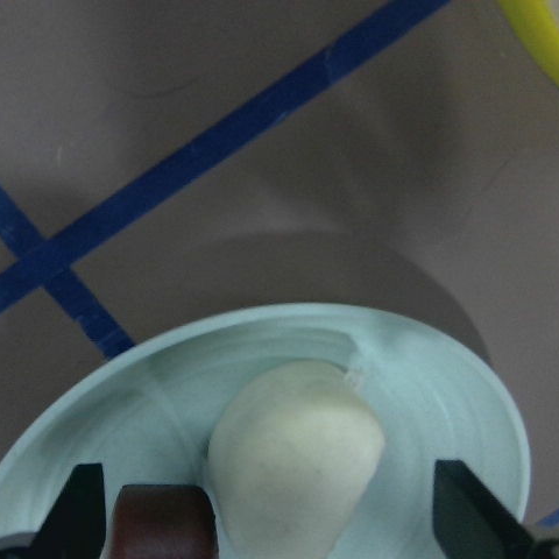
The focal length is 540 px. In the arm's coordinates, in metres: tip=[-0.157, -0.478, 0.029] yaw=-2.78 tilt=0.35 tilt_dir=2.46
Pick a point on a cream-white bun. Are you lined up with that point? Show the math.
Cream-white bun: pixel (296, 448)
Spot straight below the gripper: (264, 474)
Error right in the image ≈ 0.008 m
Error up in the image ≈ 0.011 m
Image right, in the arm's axes = (cos(yaw), sin(yaw)) = (cos(-2.78), sin(-2.78)) = (-0.935, -0.354)
Image up, in the arm's axes = (-sin(yaw), cos(yaw)) = (0.354, -0.935)
Move = error right × image right + error up × image up = 0.008 × (-0.935, -0.354) + 0.011 × (0.354, -0.935) = (-0.004, -0.013) m
Target = tip + move = (-0.157, -0.478) + (-0.004, -0.013) = (-0.161, -0.491) m
Length of the move = √((-0.004)² + (-0.013)²) = 0.014 m
Lined up (within 0.02 m)? 0.014 < 0.02, so yes
